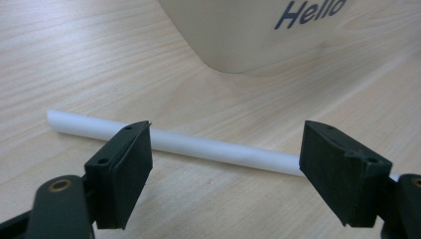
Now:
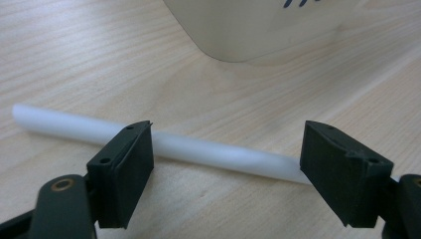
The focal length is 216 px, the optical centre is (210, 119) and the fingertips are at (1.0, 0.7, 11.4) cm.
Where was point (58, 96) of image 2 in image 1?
[83, 100]
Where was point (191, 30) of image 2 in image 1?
[195, 45]
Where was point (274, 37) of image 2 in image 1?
[267, 52]
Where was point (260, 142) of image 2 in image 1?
[256, 140]
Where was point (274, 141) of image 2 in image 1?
[268, 140]
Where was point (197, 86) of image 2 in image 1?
[202, 93]
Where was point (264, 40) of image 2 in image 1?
[259, 55]
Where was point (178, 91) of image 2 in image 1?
[186, 97]
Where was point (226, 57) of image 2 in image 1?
[226, 68]
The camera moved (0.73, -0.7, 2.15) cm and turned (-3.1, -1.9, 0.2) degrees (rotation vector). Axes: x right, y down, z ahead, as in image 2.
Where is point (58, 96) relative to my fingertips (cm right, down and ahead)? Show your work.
Match in image 1: (83, 100)
Lens distortion: small
With the camera's turn undone = (83, 100) rotated by (3.1, 1.9, -0.2) degrees = (92, 89)
Disparity in x = 92 - 58 = 34 px
Pixels from centre = 92 - 210 = -118 px
Depth = (focal length × move right - pixels from centre × move ahead) / disparity = (216 × 0.73 - (-118) × 2.15) / 34 = (157.68 - (-253.7)) / 34 = 411.38 / 34 = 12.1 cm
Right of the camera = (x - centre x) × depth / focal length = (58 - 210) × 12.1 / 216 = -8.5 cm
Down from the camera = (y - centre y) × depth / focal length = (96 - 119) × 12.1 / 216 = -1.3 cm
Offset = (right, down, depth) - fingertips = (-8.5, -1.3, 12.1) - (1.0, 0.7, 11.4) = (-9.5, -2.0, 0.7) cm
Between the fingers? no
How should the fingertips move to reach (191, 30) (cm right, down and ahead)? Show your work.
Match in image 1: (195, 45)
Lens distortion: small
With the camera's turn undone = (195, 45) rotated by (3.1, 1.9, -0.2) degrees = (202, 32)
Disparity in x = 202 - 191 = 11 px
Pixels from centre = 202 - 210 = -8 px
Depth = (focal length × move right - pixels from centre × move ahead) / disparity = (216 × 0.73 - (-8) × 2.15) / 11 = (157.68 - (-17.2)) / 11 = 174.88 / 11 = 15.9 cm
Right of the camera = (x - centre x) × depth / focal length = (191 - 210) × 15.9 / 216 = -1.4 cm
Down from the camera = (y - centre y) × depth / focal length = (30 - 119) × 15.9 / 216 = -6.6 cm
Offset = (right, down, depth) - fingertips = (-1.4, -6.6, 15.9) - (1.0, 0.7, 11.4) = (-2.4, -7.3, 4.5) cm
Between the fingers? no
